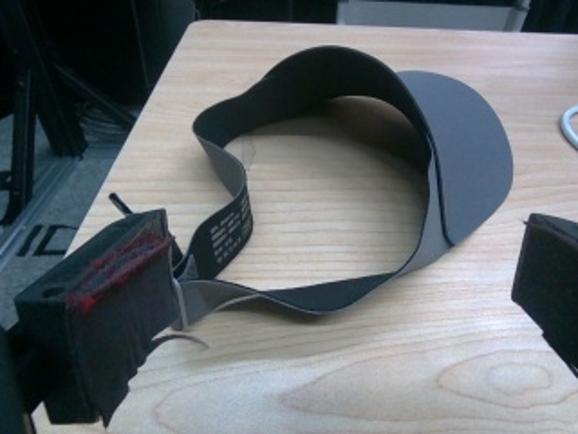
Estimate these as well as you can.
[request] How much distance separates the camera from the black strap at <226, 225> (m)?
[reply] approximately 0.170 m
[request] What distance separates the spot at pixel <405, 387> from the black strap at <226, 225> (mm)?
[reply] approximately 95 mm
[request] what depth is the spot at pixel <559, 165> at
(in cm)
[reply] approximately 25.7 cm
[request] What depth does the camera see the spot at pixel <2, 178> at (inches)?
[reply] approximately 50.0 in
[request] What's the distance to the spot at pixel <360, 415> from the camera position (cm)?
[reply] approximately 13.2 cm
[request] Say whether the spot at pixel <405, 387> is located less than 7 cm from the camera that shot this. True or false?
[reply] false
